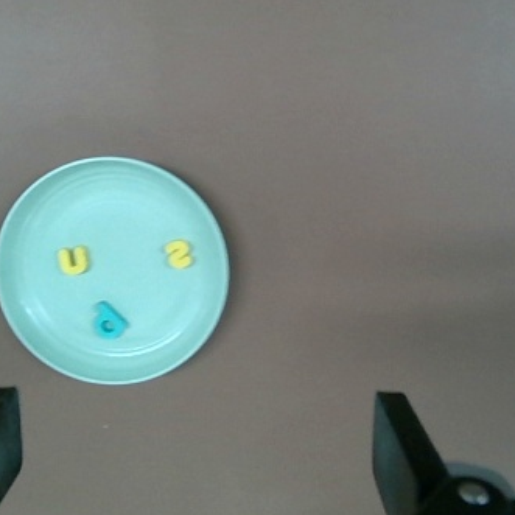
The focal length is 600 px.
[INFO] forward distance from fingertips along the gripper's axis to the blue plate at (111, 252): 366 millimetres.
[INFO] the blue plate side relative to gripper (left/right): Left.
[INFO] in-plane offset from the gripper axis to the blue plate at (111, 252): Left 101 millimetres, then down 42 millimetres.
